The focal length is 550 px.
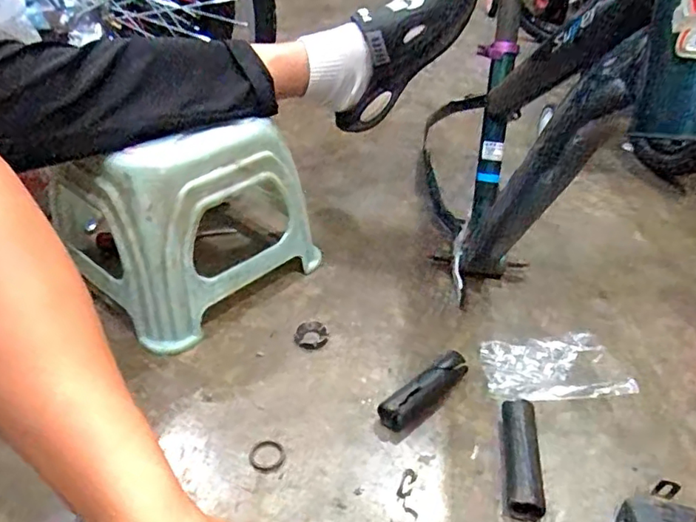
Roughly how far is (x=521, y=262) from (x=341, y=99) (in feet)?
1.14

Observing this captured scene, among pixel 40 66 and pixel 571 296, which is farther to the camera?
pixel 571 296

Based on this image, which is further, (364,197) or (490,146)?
(364,197)

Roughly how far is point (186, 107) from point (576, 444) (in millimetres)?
556

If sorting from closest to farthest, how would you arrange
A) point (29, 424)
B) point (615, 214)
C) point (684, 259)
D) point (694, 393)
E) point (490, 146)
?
1. point (29, 424)
2. point (694, 393)
3. point (490, 146)
4. point (684, 259)
5. point (615, 214)

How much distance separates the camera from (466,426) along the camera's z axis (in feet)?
1.91

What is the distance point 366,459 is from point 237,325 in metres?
0.24

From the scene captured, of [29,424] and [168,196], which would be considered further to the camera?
[168,196]

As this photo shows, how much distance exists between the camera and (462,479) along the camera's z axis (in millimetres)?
532

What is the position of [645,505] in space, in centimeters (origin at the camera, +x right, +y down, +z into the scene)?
(26.9, 22.1, 49.7)

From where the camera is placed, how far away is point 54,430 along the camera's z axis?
27.4 centimetres

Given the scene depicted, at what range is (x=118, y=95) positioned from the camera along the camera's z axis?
581mm

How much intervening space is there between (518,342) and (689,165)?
60.3 centimetres

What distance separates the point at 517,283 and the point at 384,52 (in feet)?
1.20

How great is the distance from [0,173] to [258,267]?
0.42 meters

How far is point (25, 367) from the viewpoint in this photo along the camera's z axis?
273 millimetres

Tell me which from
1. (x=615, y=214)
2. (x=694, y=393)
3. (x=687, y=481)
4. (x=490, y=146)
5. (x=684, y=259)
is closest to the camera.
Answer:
(x=687, y=481)

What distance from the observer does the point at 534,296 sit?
75.8 centimetres

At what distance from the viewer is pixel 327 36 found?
74.3cm

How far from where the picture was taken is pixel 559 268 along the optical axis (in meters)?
0.81

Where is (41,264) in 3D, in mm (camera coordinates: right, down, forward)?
(-165, 2, 298)

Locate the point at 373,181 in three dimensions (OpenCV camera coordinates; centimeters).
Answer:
(4.7, -14.7, 101.8)

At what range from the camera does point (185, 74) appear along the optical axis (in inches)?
24.57
